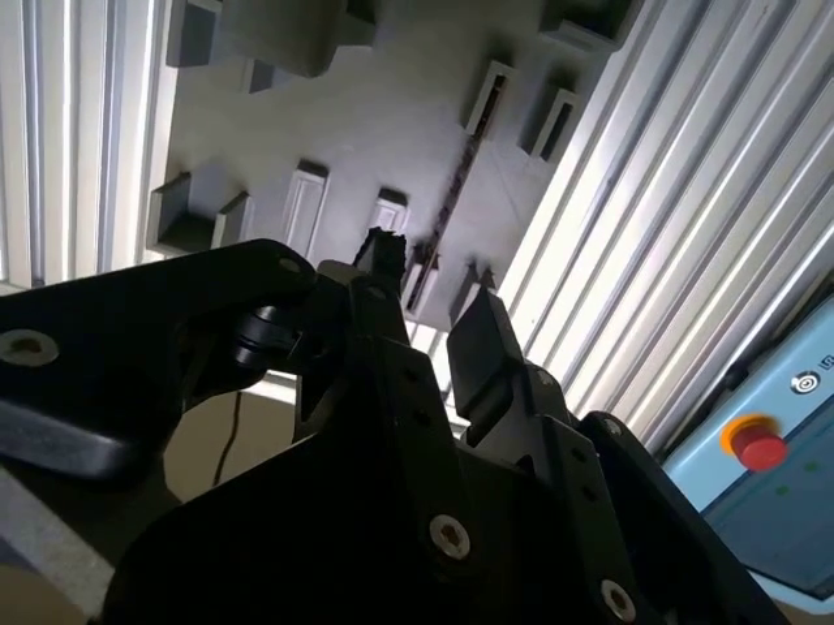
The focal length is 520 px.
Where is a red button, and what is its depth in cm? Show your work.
Pixel: (760, 449)
Edges: (741, 430), (776, 465)
Span in the image = √((776 − 741)² + (465 − 430)²) = 49 px
True span ≈ 3.1 cm
Distance from the camera = focal length × true span / span in the image = 520 × 3.1 / 49 = 32.9 cm
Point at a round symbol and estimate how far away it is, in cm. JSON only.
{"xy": [805, 380], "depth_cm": 32.3}
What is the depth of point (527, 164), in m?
0.286
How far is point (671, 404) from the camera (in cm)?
37.4
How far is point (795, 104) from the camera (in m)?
0.277
